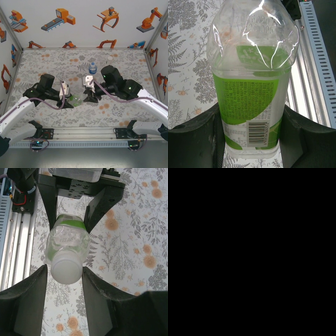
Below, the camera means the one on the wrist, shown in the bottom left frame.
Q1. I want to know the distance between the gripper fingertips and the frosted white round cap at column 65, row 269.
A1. about 0.015 meters

